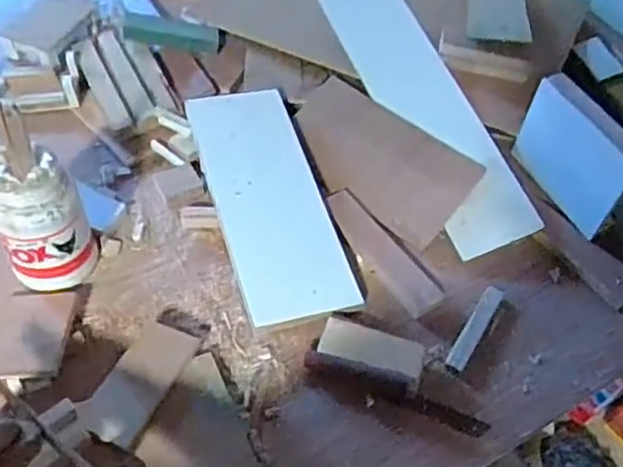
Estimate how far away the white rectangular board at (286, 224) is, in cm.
71.4
